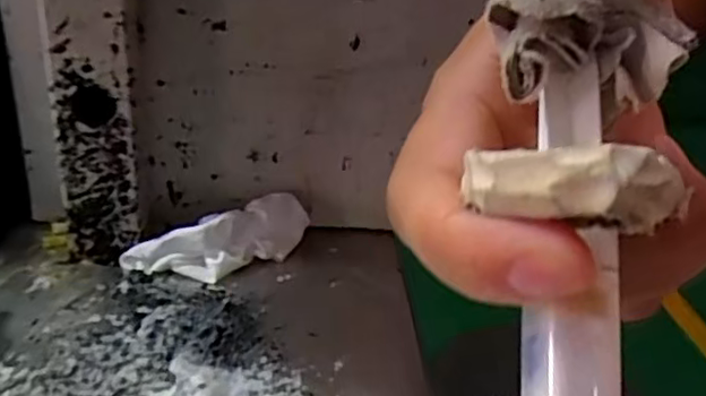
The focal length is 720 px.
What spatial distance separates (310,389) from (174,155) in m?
0.17

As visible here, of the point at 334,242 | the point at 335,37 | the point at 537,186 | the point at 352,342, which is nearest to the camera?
the point at 537,186

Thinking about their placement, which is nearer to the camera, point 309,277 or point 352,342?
point 352,342

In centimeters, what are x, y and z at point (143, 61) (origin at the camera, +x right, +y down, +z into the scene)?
(-11.6, -7.5, 40.0)

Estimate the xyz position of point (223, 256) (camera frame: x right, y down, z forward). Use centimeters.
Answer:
(-7.3, 3.3, 40.8)

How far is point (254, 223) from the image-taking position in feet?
1.39

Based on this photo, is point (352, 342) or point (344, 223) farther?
point (344, 223)

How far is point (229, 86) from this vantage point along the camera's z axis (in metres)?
0.42

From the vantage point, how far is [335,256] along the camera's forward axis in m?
0.45

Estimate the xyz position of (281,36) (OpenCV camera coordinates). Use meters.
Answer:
(-0.040, -0.090, 0.404)

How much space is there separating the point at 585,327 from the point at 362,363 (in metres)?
0.24

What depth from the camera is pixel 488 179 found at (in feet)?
0.37

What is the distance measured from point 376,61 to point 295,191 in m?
0.10

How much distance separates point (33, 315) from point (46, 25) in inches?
5.72

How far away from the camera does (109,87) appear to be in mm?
369

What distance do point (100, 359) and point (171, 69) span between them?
0.16m

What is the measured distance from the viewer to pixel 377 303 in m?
0.40

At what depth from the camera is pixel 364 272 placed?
1.416 feet

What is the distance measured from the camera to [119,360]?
13.63 inches

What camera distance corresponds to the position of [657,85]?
126 millimetres

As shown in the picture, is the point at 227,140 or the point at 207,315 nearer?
the point at 207,315

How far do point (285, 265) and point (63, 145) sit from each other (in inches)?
5.47

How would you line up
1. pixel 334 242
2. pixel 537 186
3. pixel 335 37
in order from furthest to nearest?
pixel 334 242
pixel 335 37
pixel 537 186
